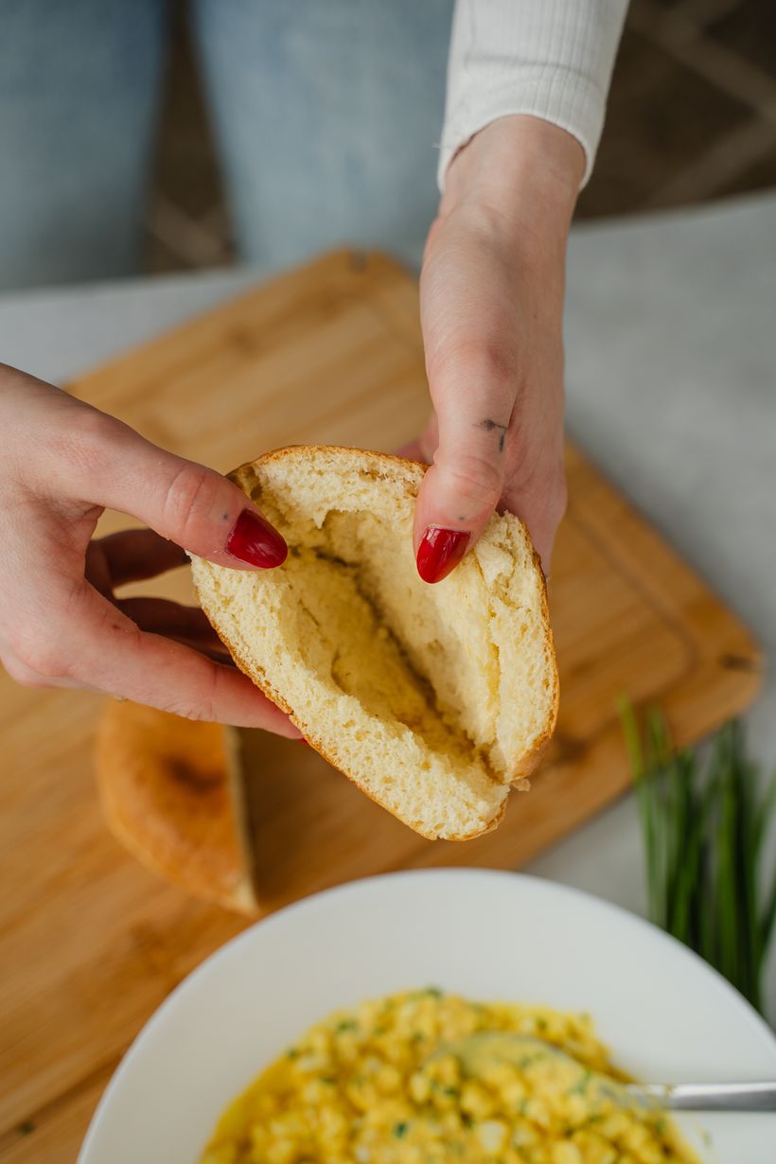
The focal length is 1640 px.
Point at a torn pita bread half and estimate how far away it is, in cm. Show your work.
Pixel: (177, 801)
Endpoints: (116, 701), (247, 912)
Size in pixels = √((247 − 116)² + (912 − 701)²) = 248 px
Real size ≈ 8.5 cm
Depth = focal length × real size ÷ size in pixels = 1640 × 8.5 ÷ 248 = 56.2 cm
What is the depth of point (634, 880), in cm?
58.4
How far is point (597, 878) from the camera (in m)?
0.584
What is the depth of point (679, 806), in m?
0.580
